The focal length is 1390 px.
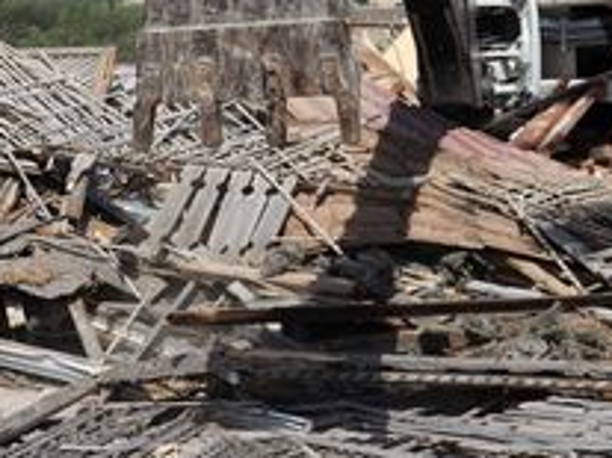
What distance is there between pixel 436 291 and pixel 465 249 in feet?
1.69

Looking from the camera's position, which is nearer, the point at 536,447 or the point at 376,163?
the point at 536,447

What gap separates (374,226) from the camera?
29.8 feet

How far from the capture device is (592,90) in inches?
428

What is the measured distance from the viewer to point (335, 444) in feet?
21.0

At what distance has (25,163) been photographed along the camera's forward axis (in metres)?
10.5

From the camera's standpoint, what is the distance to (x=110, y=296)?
8.52 m

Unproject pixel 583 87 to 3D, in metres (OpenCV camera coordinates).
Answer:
(2.09, -1.09, 10.88)

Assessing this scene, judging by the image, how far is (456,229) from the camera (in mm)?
8882

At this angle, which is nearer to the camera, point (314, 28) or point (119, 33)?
point (314, 28)

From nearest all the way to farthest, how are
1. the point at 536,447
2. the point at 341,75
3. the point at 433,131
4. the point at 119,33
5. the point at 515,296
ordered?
the point at 341,75
the point at 536,447
the point at 515,296
the point at 433,131
the point at 119,33

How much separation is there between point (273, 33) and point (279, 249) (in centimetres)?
398

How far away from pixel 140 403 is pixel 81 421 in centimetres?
39

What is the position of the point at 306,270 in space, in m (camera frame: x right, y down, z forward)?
(-0.01, 0.25, 8.68)

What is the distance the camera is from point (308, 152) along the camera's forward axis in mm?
9738

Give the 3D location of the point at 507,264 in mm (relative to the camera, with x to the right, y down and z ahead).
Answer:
(1223, 210, 8841)

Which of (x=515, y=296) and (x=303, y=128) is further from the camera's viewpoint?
(x=303, y=128)

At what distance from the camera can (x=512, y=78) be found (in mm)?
11101

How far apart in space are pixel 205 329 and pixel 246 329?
9.6 inches

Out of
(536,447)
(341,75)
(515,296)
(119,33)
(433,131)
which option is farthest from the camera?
(119,33)

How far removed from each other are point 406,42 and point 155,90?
8956 mm

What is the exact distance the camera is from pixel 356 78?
505 cm

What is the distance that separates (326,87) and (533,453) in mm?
2112
